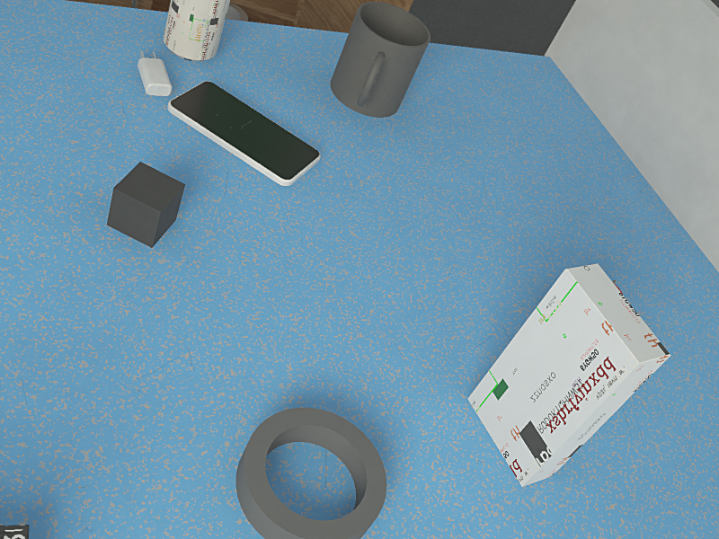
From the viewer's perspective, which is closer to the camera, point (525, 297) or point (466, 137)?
point (525, 297)

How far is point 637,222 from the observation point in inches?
39.86

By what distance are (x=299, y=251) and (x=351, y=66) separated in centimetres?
27.4

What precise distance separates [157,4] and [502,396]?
1.431 meters

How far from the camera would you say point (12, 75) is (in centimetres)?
80.4

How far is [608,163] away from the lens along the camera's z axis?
1086mm

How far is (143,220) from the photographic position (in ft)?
2.283

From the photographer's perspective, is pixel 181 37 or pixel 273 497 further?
pixel 181 37

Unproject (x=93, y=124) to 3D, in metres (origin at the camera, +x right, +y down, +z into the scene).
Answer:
(-0.256, -0.140, 0.795)

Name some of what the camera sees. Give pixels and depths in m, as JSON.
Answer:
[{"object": "box", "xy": [565, 373], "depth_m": 0.617}]

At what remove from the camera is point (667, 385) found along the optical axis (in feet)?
2.697

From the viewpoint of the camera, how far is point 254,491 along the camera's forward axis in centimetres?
56.2

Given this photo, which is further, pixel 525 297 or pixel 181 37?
pixel 181 37

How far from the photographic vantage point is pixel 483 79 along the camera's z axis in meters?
1.127

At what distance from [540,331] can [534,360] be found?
25 mm

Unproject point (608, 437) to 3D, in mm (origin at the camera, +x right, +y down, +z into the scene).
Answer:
(224, 151, 746)

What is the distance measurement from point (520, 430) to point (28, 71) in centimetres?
58.0

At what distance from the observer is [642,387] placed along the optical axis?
2.649 feet
